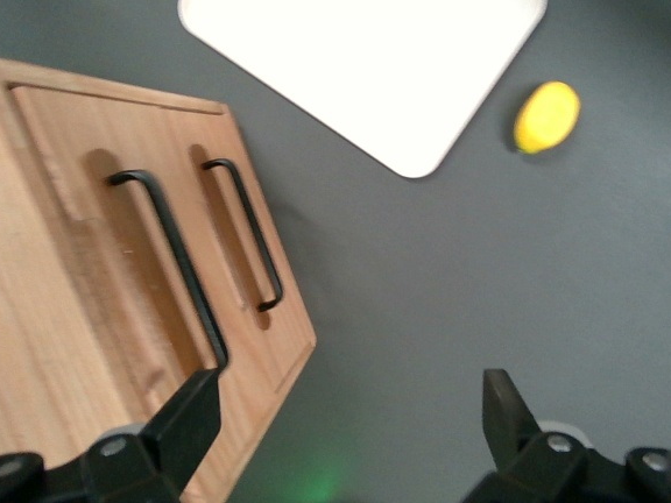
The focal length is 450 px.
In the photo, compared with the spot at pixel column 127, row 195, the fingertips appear lower.
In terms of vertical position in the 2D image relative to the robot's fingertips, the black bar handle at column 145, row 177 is further up.
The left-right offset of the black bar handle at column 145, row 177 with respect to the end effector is 0.153 meters to the left.
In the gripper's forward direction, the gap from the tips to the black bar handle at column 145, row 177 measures 0.169 meters.
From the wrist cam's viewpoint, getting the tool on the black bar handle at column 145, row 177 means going up.
